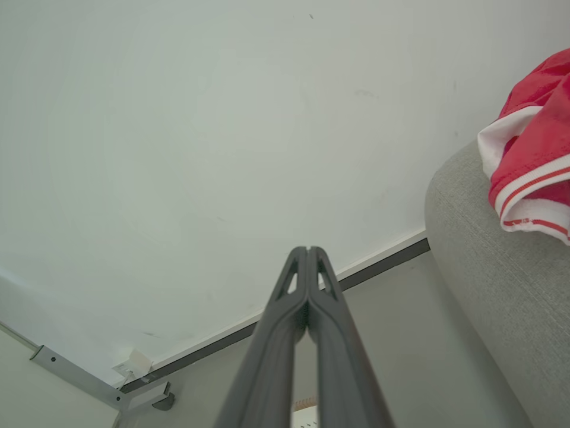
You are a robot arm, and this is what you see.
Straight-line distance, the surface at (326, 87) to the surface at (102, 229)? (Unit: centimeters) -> 64.1 centimeters
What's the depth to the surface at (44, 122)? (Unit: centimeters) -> 64.8 centimeters
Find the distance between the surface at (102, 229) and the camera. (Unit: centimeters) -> 76.1 centimeters
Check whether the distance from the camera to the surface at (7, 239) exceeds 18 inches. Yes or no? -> Yes
